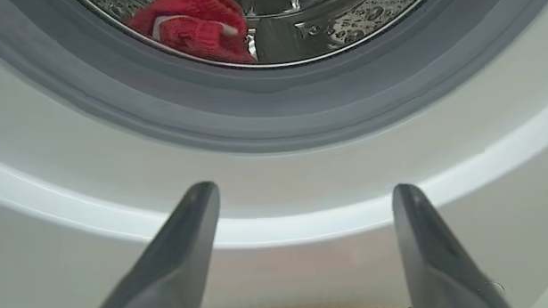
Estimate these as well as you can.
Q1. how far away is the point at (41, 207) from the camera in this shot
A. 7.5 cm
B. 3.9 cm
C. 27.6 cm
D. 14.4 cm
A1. C

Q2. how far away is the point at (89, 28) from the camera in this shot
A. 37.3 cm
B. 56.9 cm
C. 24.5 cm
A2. C

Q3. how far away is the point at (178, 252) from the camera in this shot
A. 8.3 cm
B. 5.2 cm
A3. A

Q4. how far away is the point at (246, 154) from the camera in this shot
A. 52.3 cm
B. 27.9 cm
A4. B

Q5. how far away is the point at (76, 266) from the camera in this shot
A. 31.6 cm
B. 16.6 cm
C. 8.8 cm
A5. A

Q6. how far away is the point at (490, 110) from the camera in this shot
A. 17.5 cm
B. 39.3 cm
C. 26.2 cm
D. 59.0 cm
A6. C

